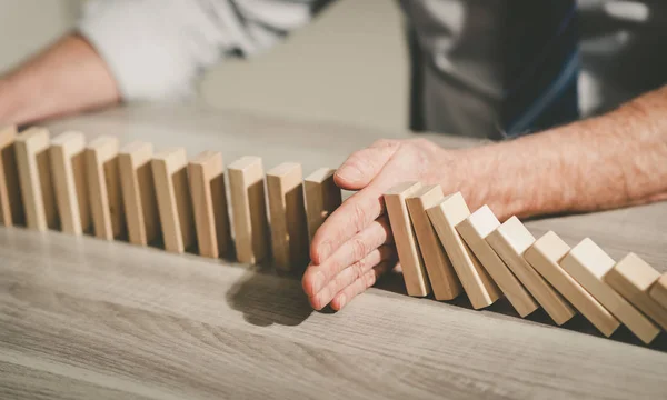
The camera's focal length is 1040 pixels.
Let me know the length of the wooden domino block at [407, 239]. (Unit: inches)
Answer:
2.9
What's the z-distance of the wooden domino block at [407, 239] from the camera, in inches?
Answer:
26.3
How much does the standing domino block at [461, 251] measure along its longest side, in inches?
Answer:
2.8
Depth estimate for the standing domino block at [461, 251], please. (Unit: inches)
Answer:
25.6
